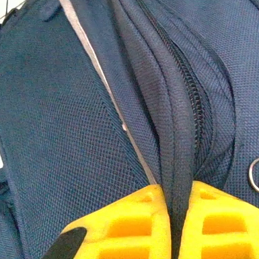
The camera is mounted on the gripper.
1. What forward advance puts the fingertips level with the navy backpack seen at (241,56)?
Approximately 2.1 in.
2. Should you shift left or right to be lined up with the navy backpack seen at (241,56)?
Right.
